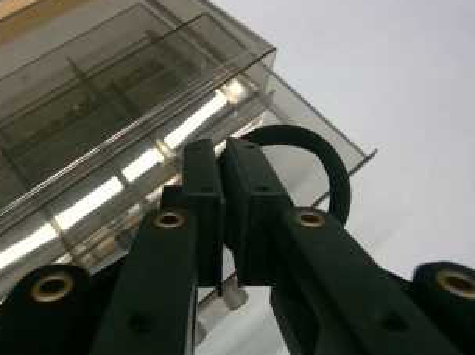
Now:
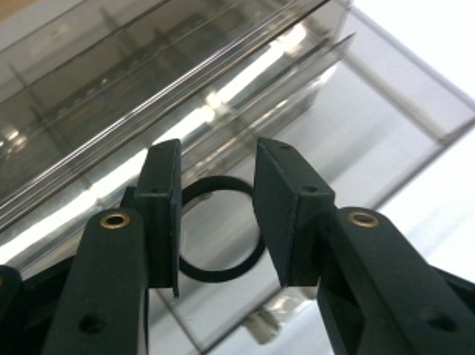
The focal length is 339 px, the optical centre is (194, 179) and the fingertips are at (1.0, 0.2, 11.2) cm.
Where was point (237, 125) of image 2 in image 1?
[179, 164]
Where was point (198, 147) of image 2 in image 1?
[148, 181]
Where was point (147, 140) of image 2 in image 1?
[106, 173]
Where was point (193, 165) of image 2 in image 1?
[144, 197]
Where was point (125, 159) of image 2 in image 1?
[87, 192]
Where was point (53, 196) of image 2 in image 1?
[18, 225]
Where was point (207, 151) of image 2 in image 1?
[156, 185]
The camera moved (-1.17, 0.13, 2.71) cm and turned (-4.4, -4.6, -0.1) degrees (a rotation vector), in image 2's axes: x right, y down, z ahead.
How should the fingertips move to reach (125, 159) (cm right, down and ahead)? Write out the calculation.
Same point in image 1: (87, 192)
Lens distortion: small
Without the rotation = (87, 192) rotated by (4.4, 4.6, 0.1) degrees = (116, 166)
Disparity in x = 116 - 125 = -9 px, too small to triangulate
Depth ≈ 14.7 cm
Right of the camera = (x - centre x) * depth / focal length = (125 - 194) * 14.7 / 339 = -3.0 cm
Down from the camera = (y - centre y) * depth / focal length = (159 - 179) * 14.7 / 339 = -0.9 cm
Offset = (right, down, depth) - fingertips = (-3.0, -0.9, 14.7) - (1.0, 0.2, 11.2) = (-4.0, -1.1, 3.5) cm
Between the fingers? no
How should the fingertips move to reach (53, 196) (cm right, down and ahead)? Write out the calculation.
Same point in image 1: (18, 225)
Lens distortion: small
Without the rotation = (18, 225) rotated by (4.4, 4.6, 0.1) degrees = (52, 197)
Disparity in x = 52 - 53 = -1 px, too small to triangulate
Depth ≈ 13.5 cm
Right of the camera = (x - centre x) * depth / focal length = (53 - 194) * 13.5 / 339 = -5.6 cm
Down from the camera = (y - centre y) * depth / focal length = (196 - 179) * 13.5 / 339 = 0.7 cm
Offset = (right, down, depth) - fingertips = (-5.6, 0.7, 13.5) - (1.0, 0.2, 11.2) = (-6.6, 0.5, 2.3) cm
Between the fingers? no
